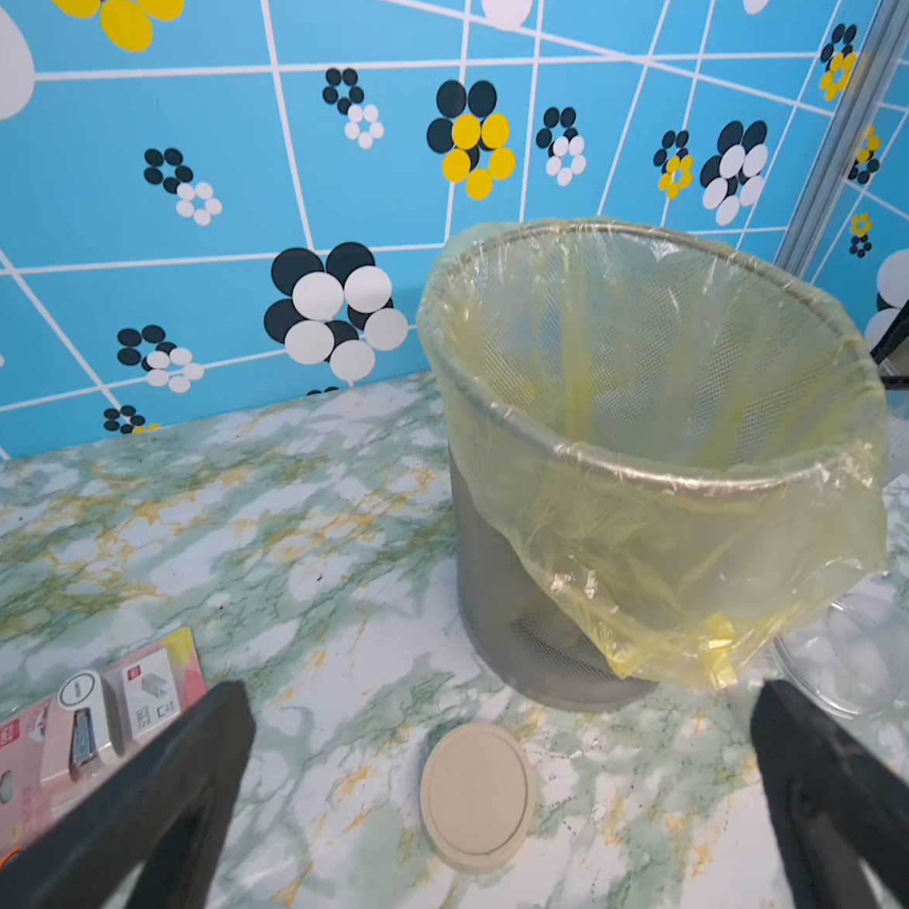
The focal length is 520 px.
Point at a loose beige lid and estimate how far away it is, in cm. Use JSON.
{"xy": [477, 794], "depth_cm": 36.3}
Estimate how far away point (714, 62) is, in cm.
63.2
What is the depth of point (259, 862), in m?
0.338
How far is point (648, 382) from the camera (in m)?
0.467
